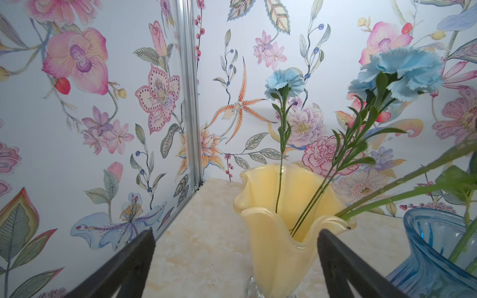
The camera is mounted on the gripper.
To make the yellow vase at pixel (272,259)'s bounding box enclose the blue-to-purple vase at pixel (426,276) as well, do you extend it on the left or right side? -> right
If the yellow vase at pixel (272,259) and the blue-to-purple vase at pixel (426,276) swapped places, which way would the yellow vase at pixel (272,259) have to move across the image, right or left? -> right
